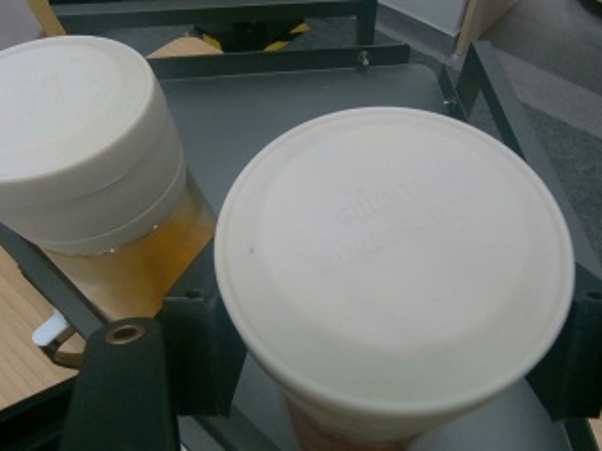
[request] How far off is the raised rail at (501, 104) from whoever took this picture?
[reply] Approximately 21.2 centimeters.
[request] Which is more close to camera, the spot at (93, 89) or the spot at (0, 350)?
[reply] The spot at (93, 89) is closer.
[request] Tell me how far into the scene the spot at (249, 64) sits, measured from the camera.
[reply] The spot at (249, 64) sits about 31.0 centimeters away.
